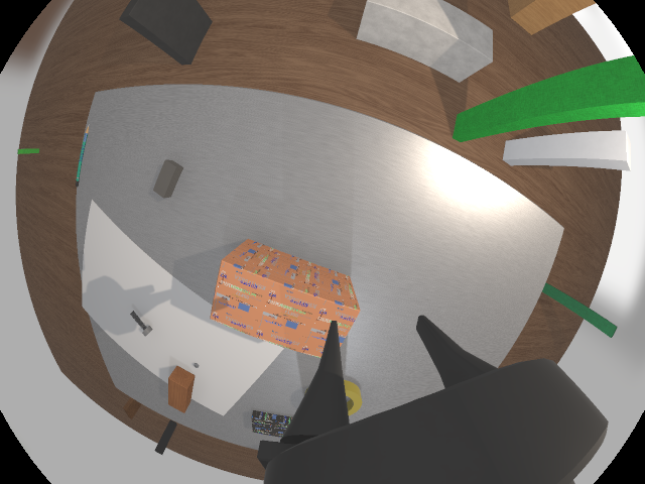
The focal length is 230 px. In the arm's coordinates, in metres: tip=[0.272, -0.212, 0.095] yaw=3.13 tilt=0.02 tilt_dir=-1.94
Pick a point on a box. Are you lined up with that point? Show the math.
Box: at (282, 298)
Spot straight below the gripper: (342, 237)
Gap right in the image ≈ -0.065 m
Gap up in the image ≈ -0.039 m
Image right, in the arm's axes = (cos(yaw), sin(yaw)) = (cos(3.13), sin(3.13)) = (-1.000, 0.012)
Image up, in the arm's axes = (-sin(yaw), cos(yaw)) = (-0.012, -1.000)
Move = gap right × image right + gap up × image up = -0.065 × (-1.000, 0.012) + (-0.039) × (-0.012, -1.000) = (0.065, 0.038) m
Goal = tip + move = (0.272, -0.212) + (0.065, 0.038) = (0.337, -0.174) m
Distance to move = √(0.065² + 0.038²) = 0.075 m
Lined up (within 0.02 m)? 0.075 ≥ 0.02, so no
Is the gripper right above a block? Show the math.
Block: at (167, 178)
Spot straight below the gripper: (342, 237)
Gap right in the image ≈ -0.232 m
Gap up in the image ≈ 0.086 m
Image right, in the arm's axes = (cos(yaw), sin(yaw)) = (cos(3.13), sin(3.13)) = (-1.000, 0.012)
Image up, in the arm's axes = (-sin(yaw), cos(yaw)) = (-0.012, -1.000)
Move = gap right × image right + gap up × image up = -0.232 × (-1.000, 0.012) + 0.086 × (-0.012, -1.000) = (0.231, -0.089) m
Goal = tip + move = (0.272, -0.212) + (0.231, -0.089) = (0.503, -0.301) m
Distance to move = √(0.231² + (-0.089)²) = 0.248 m
Lined up (within 0.02 m)? 0.248 ≥ 0.02, so no
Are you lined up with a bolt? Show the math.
Bolt: at (142, 324)
Spot straight below the gripper: (342, 237)
Gap right in the image ≈ -0.364 m
Gap up in the image ≈ -0.159 m
Image right, in the arm's axes = (cos(yaw), sin(yaw)) = (cos(3.13), sin(3.13)) = (-1.000, 0.012)
Image up, in the arm's axes = (-sin(yaw), cos(yaw)) = (-0.012, -1.000)
Move = gap right × image right + gap up × image up = -0.364 × (-1.000, 0.012) + (-0.159) × (-0.012, -1.000) = (0.366, 0.155) m
Goal = tip + move = (0.272, -0.212) + (0.366, 0.155) = (0.638, -0.057) m
Distance to move = √(0.366² + 0.155²) = 0.397 m
Lined up (within 0.02 m)? 0.397 ≥ 0.02, so no
